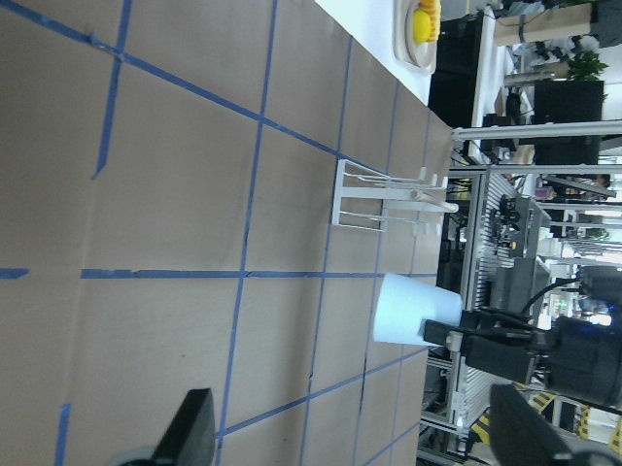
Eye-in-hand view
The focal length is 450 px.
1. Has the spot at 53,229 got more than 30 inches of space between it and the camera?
Nope
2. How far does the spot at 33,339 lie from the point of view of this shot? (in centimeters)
43.7
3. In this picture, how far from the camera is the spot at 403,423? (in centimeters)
133.2
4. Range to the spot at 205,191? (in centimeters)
60.8
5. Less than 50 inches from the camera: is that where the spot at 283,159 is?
Yep
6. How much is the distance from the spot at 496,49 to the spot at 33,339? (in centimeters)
235.9
